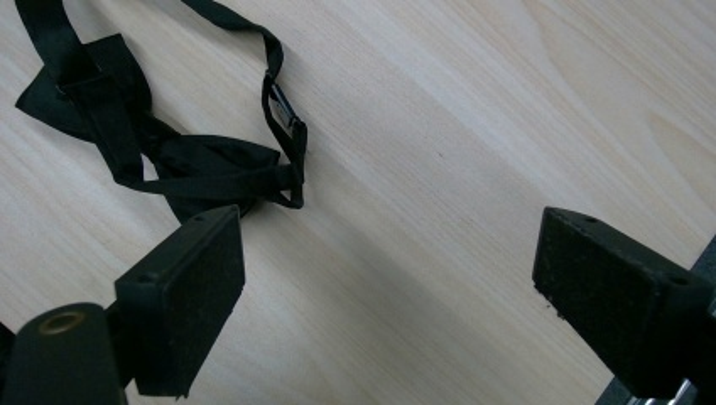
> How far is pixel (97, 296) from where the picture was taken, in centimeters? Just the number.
15.1
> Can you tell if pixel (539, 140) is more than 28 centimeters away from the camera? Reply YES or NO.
NO
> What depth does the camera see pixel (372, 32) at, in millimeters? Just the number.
168
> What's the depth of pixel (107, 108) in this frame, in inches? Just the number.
5.2
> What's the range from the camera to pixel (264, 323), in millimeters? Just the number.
155
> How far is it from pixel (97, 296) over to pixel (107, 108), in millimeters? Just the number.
77
